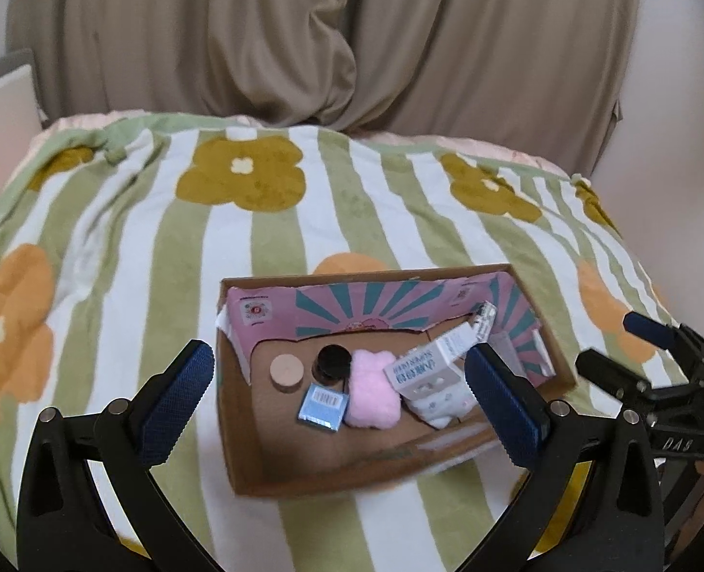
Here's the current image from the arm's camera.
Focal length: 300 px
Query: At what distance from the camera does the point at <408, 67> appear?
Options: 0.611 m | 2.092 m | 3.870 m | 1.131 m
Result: 0.611 m
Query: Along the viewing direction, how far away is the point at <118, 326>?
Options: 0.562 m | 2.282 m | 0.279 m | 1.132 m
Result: 0.279 m
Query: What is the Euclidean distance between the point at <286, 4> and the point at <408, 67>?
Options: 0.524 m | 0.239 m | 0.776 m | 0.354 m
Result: 0.354 m
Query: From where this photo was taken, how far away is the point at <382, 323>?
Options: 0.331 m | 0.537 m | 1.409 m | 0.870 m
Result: 0.331 m
